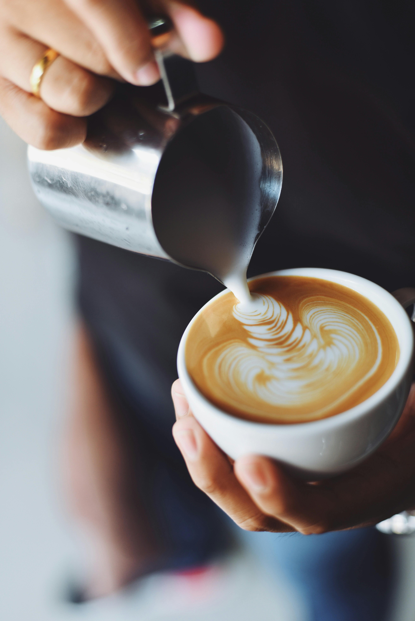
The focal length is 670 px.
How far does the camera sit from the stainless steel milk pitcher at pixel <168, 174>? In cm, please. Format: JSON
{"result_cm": 31.5}
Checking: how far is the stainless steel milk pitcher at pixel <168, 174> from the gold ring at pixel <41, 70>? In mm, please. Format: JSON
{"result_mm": 73}
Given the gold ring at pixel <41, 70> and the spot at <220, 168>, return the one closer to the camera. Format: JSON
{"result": "gold ring at pixel <41, 70>"}
